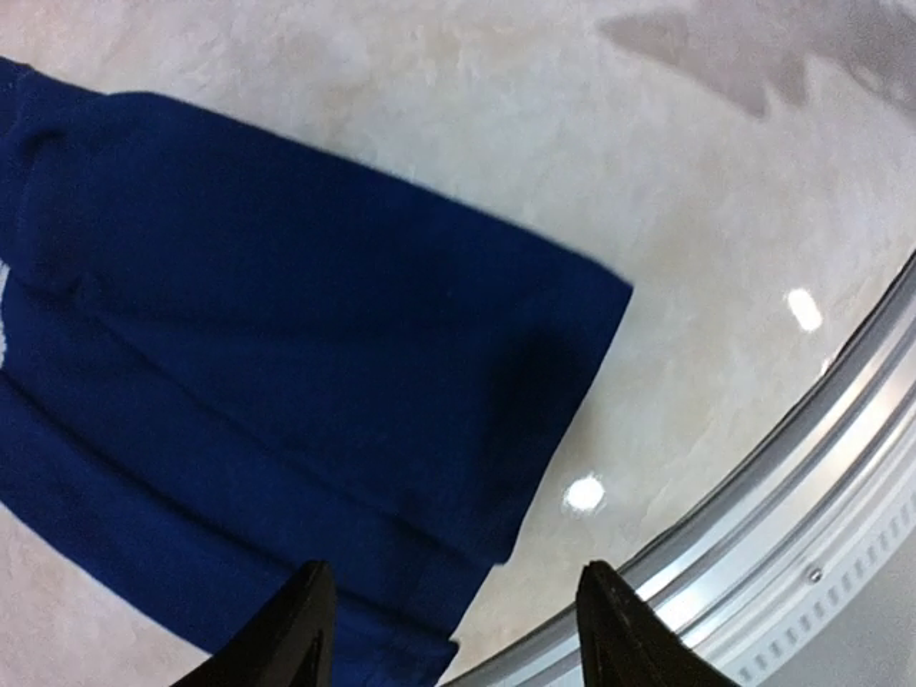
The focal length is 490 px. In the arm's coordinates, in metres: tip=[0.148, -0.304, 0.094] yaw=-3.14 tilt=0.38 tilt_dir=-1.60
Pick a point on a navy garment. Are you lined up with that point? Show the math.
Navy garment: pixel (284, 358)
Where the gripper would land: (452, 465)
Offset right in the image ≈ -0.063 m
Offset up in the image ≈ 0.040 m
Image right, in the arm's axes = (cos(yaw), sin(yaw)) = (cos(-3.14), sin(-3.14)) = (-1.000, -0.002)
Image up, in the arm's axes = (-sin(yaw), cos(yaw)) = (0.002, -1.000)
Move = offset right × image right + offset up × image up = -0.063 × (-1.000, -0.002) + 0.040 × (0.002, -1.000) = (0.063, -0.040) m
New position = tip + move = (0.148, -0.304) + (0.063, -0.040) = (0.211, -0.344) m
Distance to move = √(0.063² + (-0.040)²) = 0.075 m
Lined up (within 0.02 m)? 0.075 ≥ 0.02, so no
